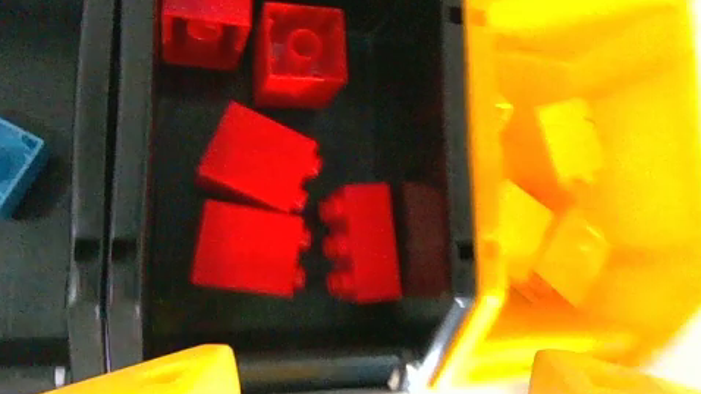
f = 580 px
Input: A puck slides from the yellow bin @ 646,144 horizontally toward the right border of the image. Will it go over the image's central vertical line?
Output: No
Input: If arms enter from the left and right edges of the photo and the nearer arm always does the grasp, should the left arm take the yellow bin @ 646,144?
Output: No
